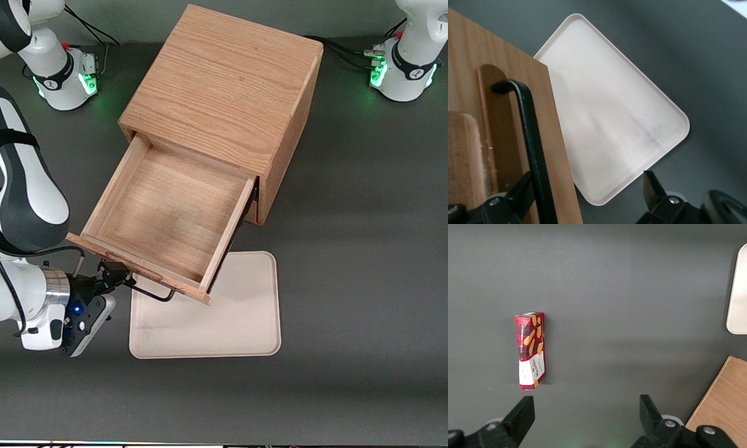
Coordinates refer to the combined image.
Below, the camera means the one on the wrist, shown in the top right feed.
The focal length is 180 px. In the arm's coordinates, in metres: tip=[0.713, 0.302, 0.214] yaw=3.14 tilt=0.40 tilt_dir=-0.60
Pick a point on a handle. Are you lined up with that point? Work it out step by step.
Handle: at (531, 135)
Spot straight below the gripper: (633, 147)
Gap right in the picture ~ -0.032 m
Gap up in the picture ~ 0.034 m
Picture right, in the arm's axes = (cos(yaw), sin(yaw)) = (cos(3.14), sin(3.14)) = (-1.000, 0.002)
Picture up, in the arm's axes = (-sin(yaw), cos(yaw)) = (-0.002, -1.000)
Move = gap right * picture right + gap up * picture up = -0.032 * (-1.000, 0.002) + 0.034 * (-0.002, -1.000) = (0.032, -0.034) m
New position = tip + move = (0.713, 0.302) + (0.032, -0.034) = (0.745, 0.268) m
Distance to move = sqrt(0.032**2 + (-0.034)**2) = 0.047 m
Lined up (within 0.02 m)? 0.047 >= 0.02, so no
